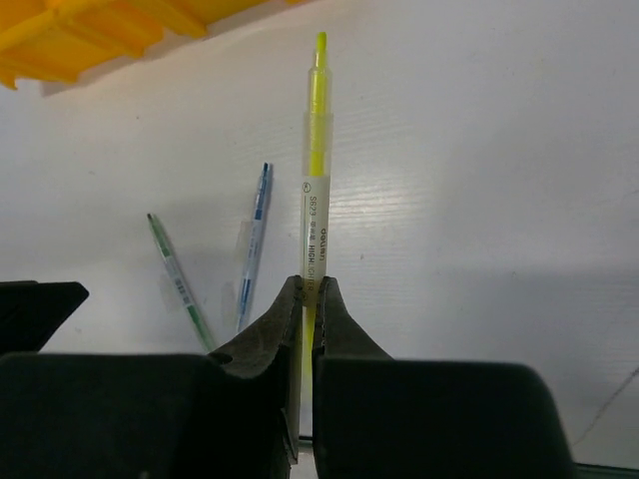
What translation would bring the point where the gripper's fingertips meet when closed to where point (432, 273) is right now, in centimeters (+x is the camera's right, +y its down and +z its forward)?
(7.7, 0.6, 11.7)

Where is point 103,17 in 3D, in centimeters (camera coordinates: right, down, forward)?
(-17.0, -16.6, 29.3)

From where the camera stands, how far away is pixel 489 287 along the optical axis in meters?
0.254

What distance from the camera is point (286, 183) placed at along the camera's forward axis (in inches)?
11.97

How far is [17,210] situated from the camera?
42.3 centimetres

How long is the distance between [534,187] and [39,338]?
309 millimetres

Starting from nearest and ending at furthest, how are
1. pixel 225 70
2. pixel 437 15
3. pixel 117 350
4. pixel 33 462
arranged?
pixel 33 462 < pixel 437 15 < pixel 225 70 < pixel 117 350

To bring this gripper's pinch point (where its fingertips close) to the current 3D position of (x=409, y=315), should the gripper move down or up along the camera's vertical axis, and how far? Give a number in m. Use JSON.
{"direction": "down", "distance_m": 0.036}

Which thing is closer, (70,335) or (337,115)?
(337,115)

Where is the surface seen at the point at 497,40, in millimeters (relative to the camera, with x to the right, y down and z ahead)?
(108, -125, 247)

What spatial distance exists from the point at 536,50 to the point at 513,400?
0.269 meters

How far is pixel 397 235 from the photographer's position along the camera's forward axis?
27.4 centimetres

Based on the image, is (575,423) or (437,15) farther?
(437,15)

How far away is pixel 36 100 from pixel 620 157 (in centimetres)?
51.8

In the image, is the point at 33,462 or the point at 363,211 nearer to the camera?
the point at 33,462

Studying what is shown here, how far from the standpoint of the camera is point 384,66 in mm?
274

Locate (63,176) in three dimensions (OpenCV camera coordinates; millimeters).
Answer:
(-270, -62, 395)

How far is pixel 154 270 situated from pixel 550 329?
1.048ft

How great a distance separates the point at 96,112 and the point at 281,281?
0.252 metres

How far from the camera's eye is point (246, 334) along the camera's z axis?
9.1 centimetres

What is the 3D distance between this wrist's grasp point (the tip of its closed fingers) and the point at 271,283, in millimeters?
169

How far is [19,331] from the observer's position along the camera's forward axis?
0.707 ft

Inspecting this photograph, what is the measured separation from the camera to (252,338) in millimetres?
87

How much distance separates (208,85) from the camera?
327 mm

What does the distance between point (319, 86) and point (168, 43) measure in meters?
0.281

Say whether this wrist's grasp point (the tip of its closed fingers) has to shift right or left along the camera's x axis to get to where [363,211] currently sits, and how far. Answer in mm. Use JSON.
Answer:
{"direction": "right", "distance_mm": 31}

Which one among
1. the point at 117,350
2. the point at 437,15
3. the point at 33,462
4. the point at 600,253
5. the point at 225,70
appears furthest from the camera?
the point at 117,350
